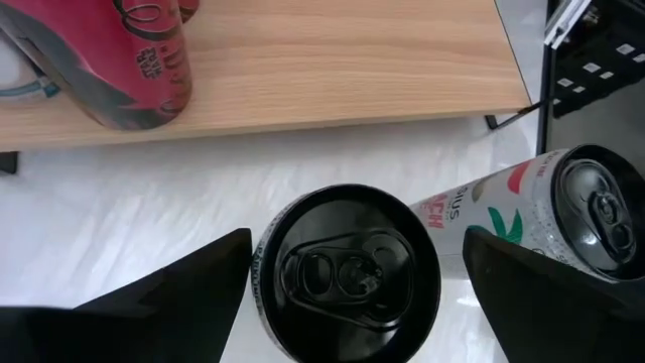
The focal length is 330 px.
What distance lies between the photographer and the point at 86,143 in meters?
0.18

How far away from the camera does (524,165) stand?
0.464 feet

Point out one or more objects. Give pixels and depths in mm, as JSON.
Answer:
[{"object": "white can", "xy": [549, 213], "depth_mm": 121}, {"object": "black-topped can", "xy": [345, 272], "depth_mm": 92}]

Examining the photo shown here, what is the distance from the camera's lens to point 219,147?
0.815 feet

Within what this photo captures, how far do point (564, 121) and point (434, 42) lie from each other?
1.530 ft

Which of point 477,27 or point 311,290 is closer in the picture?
point 311,290

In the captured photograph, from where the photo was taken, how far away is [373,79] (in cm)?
24.7

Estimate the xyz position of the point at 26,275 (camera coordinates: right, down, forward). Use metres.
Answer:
(-0.182, 0.056, 0.197)

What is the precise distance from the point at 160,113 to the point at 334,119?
0.360ft

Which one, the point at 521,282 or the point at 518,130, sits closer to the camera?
the point at 521,282

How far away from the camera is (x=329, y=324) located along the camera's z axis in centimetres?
8.9

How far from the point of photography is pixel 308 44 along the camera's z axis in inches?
9.40

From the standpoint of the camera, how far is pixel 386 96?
0.25 meters

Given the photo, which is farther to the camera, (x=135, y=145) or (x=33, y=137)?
(x=135, y=145)

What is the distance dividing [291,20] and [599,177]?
21.1cm

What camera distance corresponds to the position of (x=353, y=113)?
0.23m

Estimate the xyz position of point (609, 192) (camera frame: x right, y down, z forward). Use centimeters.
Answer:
(11.5, 0.3, 13.1)

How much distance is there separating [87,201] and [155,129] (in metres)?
0.08
